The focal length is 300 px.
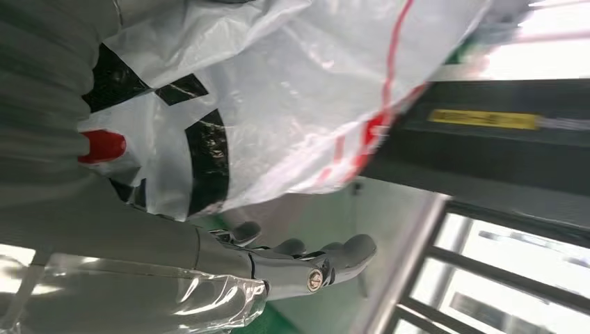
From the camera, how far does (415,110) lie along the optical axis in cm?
36.3

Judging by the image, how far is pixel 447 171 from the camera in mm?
293

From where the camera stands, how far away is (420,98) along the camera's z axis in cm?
37.2

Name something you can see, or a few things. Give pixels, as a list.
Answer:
- package [313,91]

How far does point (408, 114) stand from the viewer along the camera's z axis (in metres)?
0.362

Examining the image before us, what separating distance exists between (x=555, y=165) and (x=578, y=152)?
0.067 feet

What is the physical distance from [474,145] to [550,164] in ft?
0.200

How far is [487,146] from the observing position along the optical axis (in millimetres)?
289

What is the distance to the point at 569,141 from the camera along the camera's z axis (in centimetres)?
25.6

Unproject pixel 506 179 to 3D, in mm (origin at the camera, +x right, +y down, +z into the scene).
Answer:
(188, 8, 262)

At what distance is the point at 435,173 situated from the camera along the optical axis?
300 millimetres

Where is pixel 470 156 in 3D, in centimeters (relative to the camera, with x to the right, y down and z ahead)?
(17.2, -1.4, 29.0)

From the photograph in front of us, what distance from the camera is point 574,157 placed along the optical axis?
24.7 cm
